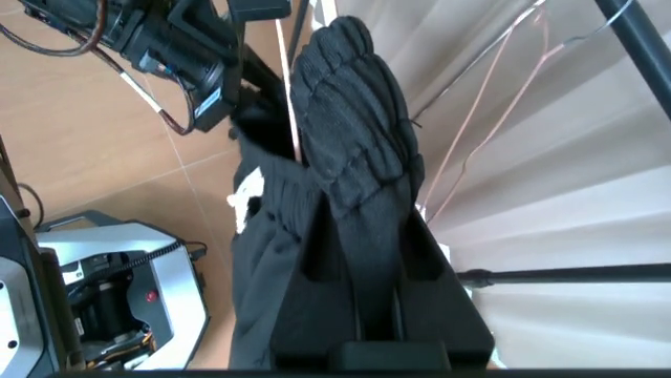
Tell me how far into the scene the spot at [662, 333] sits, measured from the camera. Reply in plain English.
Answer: Maybe 791 mm.
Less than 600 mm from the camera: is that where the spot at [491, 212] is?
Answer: no
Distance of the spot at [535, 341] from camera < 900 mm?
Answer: no
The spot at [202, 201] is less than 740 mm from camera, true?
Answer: no
